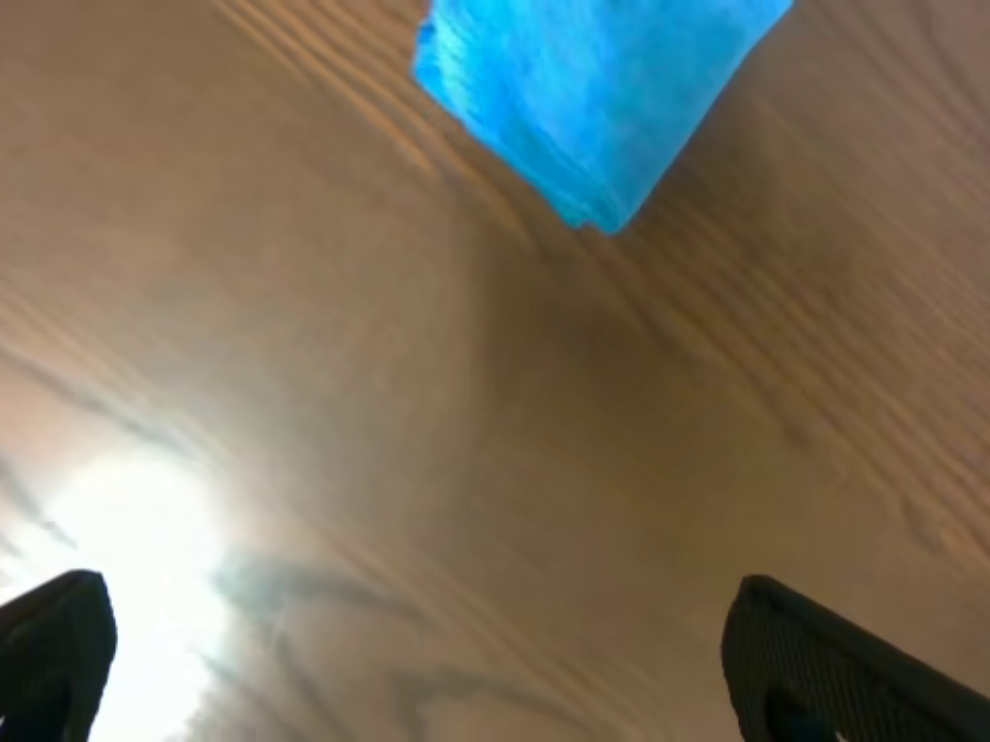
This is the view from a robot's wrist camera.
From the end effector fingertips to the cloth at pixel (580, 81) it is 27.9 cm.
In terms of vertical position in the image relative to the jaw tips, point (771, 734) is further down.
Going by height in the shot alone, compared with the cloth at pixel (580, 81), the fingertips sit lower.
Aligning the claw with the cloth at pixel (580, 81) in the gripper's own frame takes 7.7 cm to the right and 5.7 cm up.
